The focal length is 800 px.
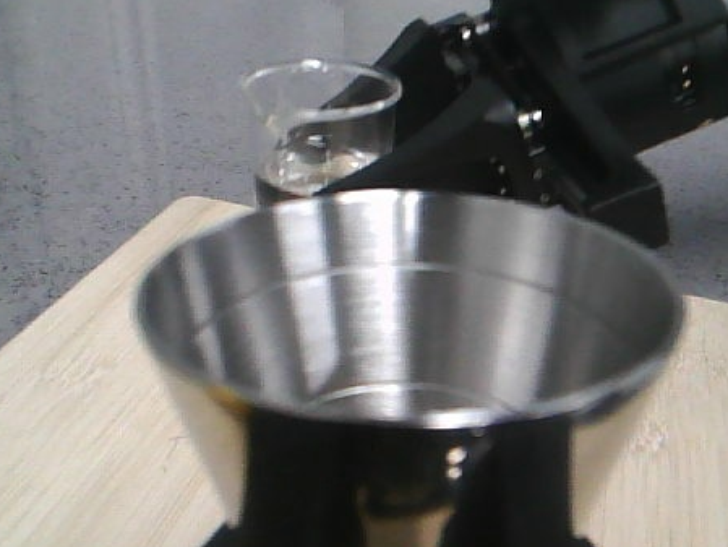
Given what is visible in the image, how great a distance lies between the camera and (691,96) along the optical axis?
0.774ft

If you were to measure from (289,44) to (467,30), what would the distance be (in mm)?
346

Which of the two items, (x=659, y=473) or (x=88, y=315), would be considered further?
(x=88, y=315)

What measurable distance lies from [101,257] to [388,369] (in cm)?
24.5

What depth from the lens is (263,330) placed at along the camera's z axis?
0.098 metres

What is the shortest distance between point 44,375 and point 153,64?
0.335m

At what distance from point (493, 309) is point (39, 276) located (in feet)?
0.847

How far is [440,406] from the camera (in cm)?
10.9

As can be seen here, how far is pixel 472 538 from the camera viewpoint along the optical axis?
63mm

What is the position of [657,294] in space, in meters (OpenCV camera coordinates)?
(0.029, 0.002, 0.078)

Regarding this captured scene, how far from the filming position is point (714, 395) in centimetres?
24.5

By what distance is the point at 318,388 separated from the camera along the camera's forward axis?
108 millimetres

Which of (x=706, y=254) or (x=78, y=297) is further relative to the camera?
(x=706, y=254)

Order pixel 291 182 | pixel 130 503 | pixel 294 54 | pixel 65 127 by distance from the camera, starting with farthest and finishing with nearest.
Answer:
pixel 294 54 → pixel 65 127 → pixel 291 182 → pixel 130 503

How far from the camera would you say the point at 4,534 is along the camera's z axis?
0.627 feet

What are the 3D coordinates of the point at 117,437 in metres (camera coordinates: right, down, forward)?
(-0.066, 0.044, 0.219)

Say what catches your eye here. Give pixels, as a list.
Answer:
- beaker (318, 122)

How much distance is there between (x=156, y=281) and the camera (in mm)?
81
